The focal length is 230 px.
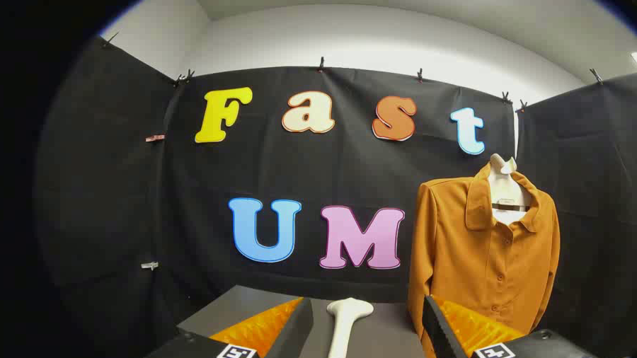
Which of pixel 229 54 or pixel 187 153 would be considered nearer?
pixel 187 153

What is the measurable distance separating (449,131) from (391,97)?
1.098 feet

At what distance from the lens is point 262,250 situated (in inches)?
37.06

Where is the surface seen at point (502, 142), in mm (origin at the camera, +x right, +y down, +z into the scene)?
(972, -264, 952)

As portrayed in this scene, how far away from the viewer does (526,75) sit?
0.990 metres

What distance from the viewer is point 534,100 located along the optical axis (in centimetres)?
95.9

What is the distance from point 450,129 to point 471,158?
0.635ft

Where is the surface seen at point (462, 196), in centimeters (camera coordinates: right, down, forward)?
(30.5, 3.8, 42.6)

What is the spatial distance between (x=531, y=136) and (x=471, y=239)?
1006mm

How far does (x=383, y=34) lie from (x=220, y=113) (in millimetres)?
1021

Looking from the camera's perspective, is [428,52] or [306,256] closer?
[306,256]

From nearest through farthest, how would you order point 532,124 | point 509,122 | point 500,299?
1. point 500,299
2. point 532,124
3. point 509,122

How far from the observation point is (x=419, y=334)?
36.2 cm

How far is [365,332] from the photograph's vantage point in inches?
15.81

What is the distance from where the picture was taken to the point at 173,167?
0.974 meters

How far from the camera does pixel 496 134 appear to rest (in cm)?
95.9

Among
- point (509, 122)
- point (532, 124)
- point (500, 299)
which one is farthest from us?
point (509, 122)

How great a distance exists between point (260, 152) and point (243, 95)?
1.143ft

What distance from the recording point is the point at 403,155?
97.3 centimetres

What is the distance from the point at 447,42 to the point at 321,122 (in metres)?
1.054

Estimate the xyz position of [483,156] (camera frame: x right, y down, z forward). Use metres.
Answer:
(0.810, -0.153, 0.948)

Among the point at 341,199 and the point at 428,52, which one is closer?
the point at 341,199

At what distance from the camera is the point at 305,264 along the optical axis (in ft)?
3.043
